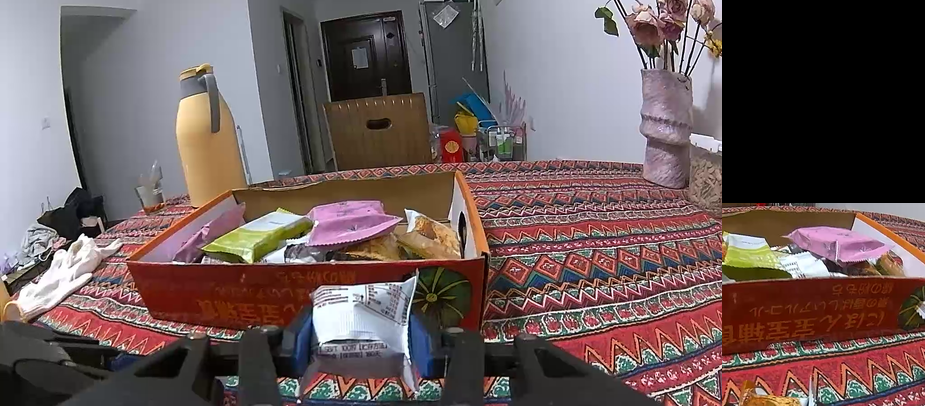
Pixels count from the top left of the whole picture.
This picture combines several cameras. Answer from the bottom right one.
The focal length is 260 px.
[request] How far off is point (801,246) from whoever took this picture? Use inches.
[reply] Close to 10.4 inches.
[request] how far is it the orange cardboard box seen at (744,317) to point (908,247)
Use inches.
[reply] I get 8.9 inches.
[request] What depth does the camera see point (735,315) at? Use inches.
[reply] Depth: 7.1 inches.
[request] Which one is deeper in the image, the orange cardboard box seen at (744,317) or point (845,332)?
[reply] The farther one is point (845,332).
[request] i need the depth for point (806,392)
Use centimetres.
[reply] 18.5 centimetres from the camera.
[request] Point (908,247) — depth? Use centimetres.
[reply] 31.5 centimetres, roughly.
